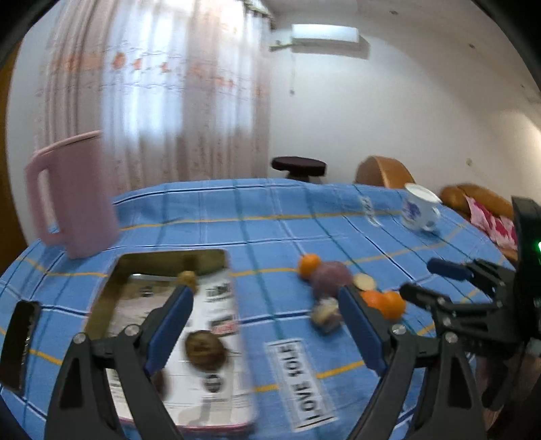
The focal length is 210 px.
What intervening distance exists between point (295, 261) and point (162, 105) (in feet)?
3.993

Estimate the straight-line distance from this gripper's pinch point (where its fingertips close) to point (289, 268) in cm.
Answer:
16.5

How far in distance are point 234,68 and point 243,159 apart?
97.4cm

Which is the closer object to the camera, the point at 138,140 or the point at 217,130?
the point at 138,140

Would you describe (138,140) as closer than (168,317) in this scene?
No

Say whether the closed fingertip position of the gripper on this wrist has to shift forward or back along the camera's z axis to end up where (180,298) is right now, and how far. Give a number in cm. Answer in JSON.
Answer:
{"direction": "back", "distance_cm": 3.4}

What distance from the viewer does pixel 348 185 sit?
0.491 meters

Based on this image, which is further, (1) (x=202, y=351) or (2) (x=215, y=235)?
(2) (x=215, y=235)

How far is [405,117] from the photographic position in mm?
1809

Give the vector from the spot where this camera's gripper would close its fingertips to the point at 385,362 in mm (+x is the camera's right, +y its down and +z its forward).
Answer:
(45, 13, -76)

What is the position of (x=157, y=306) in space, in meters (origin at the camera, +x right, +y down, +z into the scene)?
(-0.127, 0.089, 0.212)

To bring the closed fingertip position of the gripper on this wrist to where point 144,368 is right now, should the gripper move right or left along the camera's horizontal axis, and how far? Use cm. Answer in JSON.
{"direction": "left", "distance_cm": 4.2}

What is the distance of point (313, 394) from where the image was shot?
0.438ft

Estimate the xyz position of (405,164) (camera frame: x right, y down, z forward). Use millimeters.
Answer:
(1781, -846, 2076)

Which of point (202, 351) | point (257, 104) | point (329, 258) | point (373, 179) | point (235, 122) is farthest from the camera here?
point (257, 104)

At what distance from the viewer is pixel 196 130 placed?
126.9 cm

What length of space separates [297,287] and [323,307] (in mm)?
64

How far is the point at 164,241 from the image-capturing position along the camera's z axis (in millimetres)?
335

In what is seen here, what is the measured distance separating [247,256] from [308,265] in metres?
0.099

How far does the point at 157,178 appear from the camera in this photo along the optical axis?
1129mm

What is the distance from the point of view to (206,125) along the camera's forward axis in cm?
136.8

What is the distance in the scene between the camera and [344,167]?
2372mm

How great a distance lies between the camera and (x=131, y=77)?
67.8 centimetres

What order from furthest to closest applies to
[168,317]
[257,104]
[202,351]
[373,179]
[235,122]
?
[257,104]
[235,122]
[373,179]
[202,351]
[168,317]

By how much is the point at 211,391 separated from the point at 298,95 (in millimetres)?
2750

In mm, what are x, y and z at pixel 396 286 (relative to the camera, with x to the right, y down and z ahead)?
(196, 81, 253)

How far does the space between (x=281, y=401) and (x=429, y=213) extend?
499 millimetres
